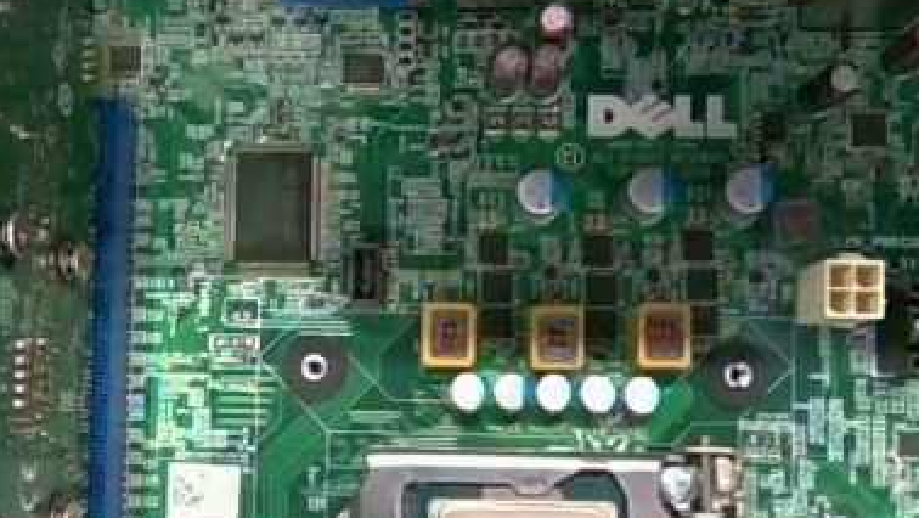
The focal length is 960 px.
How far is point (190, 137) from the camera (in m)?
0.178
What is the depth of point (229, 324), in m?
0.176
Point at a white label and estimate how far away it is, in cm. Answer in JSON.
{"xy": [203, 490], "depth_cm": 17.4}
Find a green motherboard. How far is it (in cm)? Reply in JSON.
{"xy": [387, 246], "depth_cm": 17.5}
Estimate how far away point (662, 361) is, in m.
0.164
